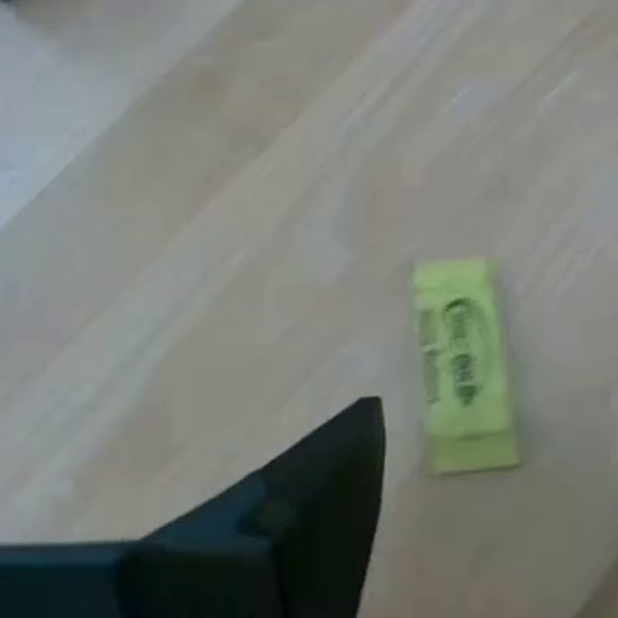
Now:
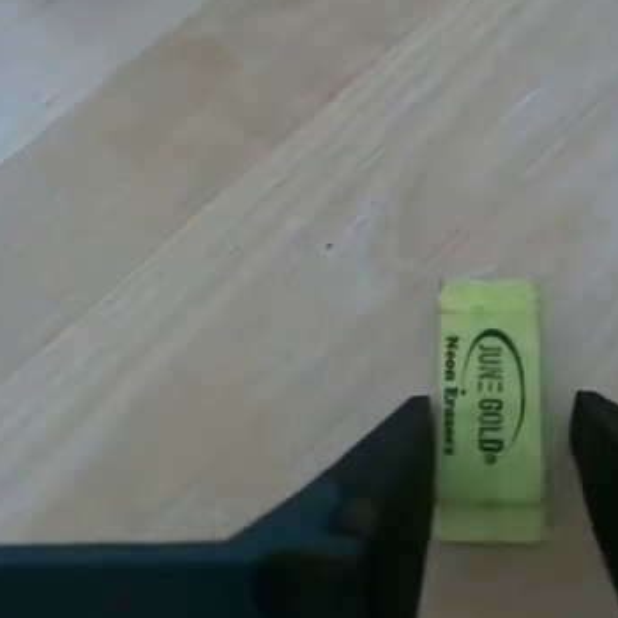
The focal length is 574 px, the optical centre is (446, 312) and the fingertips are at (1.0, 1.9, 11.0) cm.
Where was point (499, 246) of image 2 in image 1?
[439, 216]
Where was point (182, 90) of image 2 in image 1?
[187, 112]
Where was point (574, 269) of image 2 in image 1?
[500, 228]
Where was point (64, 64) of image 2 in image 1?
[91, 100]
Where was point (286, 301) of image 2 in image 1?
[271, 276]
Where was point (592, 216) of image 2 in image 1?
[512, 185]
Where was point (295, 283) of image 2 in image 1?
[278, 262]
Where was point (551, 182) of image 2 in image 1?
[479, 163]
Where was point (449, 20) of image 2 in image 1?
[395, 36]
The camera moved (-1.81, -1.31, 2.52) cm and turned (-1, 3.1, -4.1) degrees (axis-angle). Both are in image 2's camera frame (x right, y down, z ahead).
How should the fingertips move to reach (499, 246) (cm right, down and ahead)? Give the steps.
Match in image 1: (439, 216)
Lens distortion: small
Without the rotation = (439, 216) rotated by (1, -3.1, 4.1) degrees = (415, 204)
Shift in x = 415 − 499 = -84 px
Pixels from centre = 415 − 446 = -31 px
Depth = (focal length × move right − pixels from centre × move ahead) / shift = (574 × (-1.81) − (-31) × 2.52) / (-84) = (-1038.94 − (-78.12)) / (-84) = -960.82 / (-84) = 11.4 cm
Right of the camera = (x − centre x) × depth / focal length = (499 − 446) × 11.4 / 574 = 1.1 cm
Down from the camera = (y − centre y) × depth / focal length = (246 − 312) × 11.4 / 574 = -1.3 cm
From the fingertips = (right, down, depth) − fingertips = (1.1, -1.3, 11.4) − (1.0, 1.9, 11.0) = (0.1, -3.2, 0.4) cm
Would the fingertips close on that exact spot? no
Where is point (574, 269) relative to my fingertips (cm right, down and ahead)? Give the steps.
Match in image 1: (500, 228)
Lens distortion: small
Without the rotation = (500, 228) rotated by (1, -3.1, 4.1) degrees = (475, 221)
Shift in x = 475 − 574 = -99 px
Pixels from centre = 475 − 446 = 29 px
Depth = (focal length × move right − pixels from centre × move ahead) / shift = (574 × (-1.81) − 29 × 2.52) / (-99) = (-1038.94 − 73.08) / (-99) = -1112.02 / (-99) = 11.2 cm
Right of the camera = (x − centre x) × depth / focal length = (574 − 446) × 11.2 / 574 = 2.5 cm
Down from the camera = (y − centre y) × depth / focal length = (269 − 312) × 11.2 / 574 = -0.8 cm
From the fingertips = (right, down, depth) − fingertips = (2.5, -0.8, 11.2) − (1.0, 1.9, 11.0) = (1.5, -2.7, 0.2) cm
Would the fingertips close on that exact spot? no
